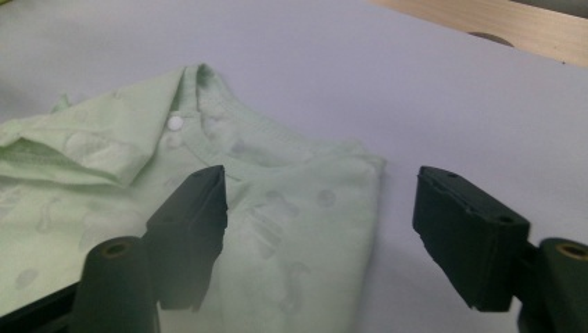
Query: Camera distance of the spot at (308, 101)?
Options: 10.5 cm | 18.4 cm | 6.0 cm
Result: 18.4 cm
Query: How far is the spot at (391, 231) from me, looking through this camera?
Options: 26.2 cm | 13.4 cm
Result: 13.4 cm
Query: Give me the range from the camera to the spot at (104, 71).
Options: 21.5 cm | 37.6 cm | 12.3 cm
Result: 21.5 cm
